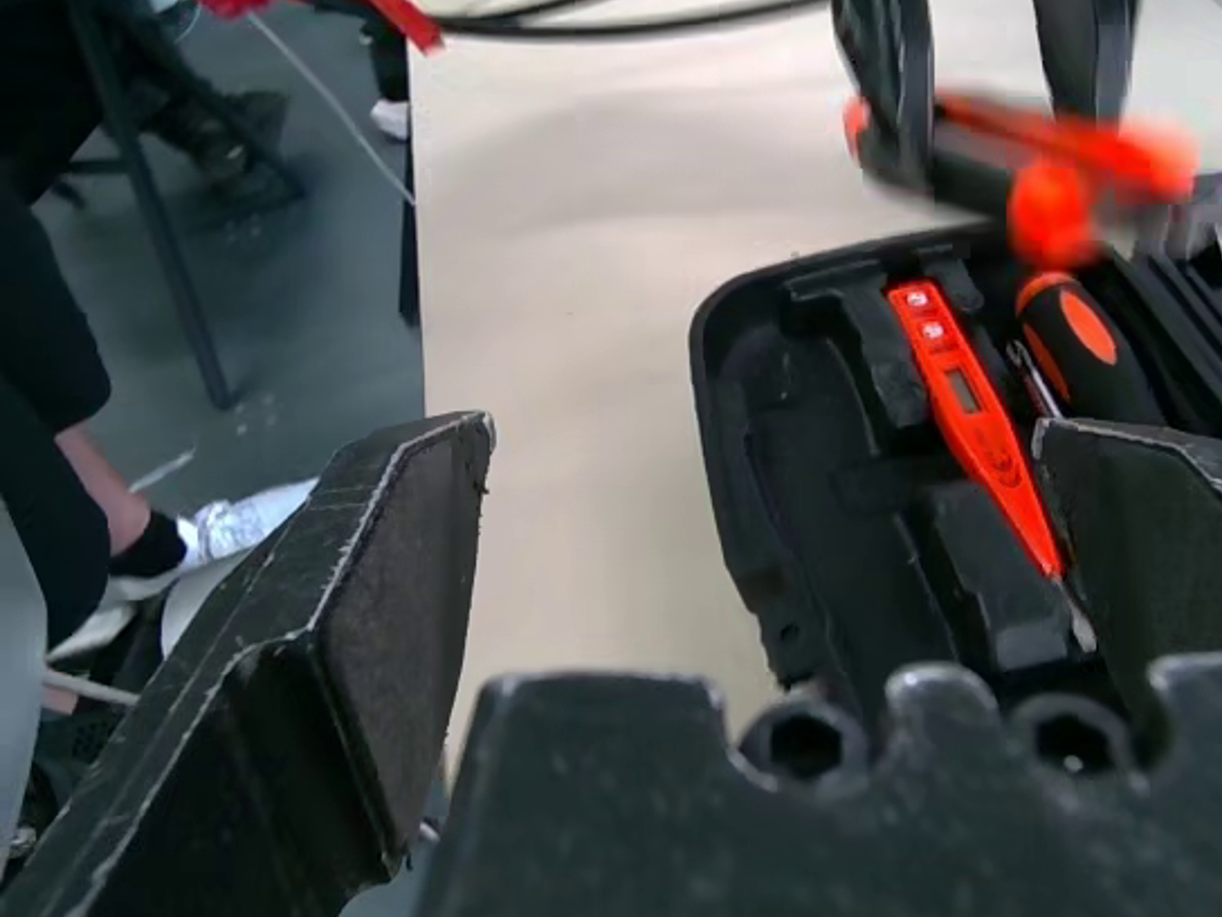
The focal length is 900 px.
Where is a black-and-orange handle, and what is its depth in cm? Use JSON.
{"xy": [1090, 365], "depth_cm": 25.2}
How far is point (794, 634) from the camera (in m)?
0.205
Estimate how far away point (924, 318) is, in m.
0.271
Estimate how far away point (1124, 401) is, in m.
0.244
